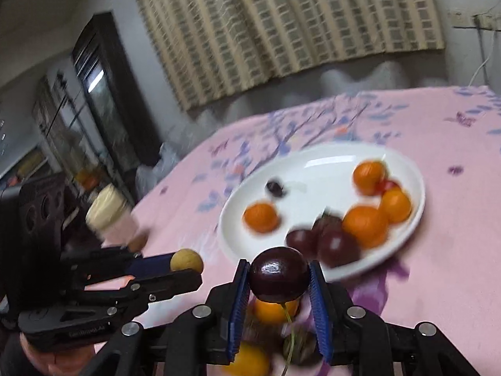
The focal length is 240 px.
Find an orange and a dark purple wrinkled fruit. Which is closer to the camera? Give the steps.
Orange: pixel (366, 222), depth ~ 21.2 cm
Dark purple wrinkled fruit: pixel (279, 272), depth ~ 10.7 cm
Comparison: 10.7 < 21.2
Closer to the camera: dark purple wrinkled fruit
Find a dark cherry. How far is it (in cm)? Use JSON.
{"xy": [303, 240], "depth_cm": 22.4}
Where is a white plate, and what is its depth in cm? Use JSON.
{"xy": [316, 175], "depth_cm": 36.5}
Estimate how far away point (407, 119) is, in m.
0.430
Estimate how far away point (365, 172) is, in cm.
27.4
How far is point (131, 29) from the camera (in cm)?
105.7
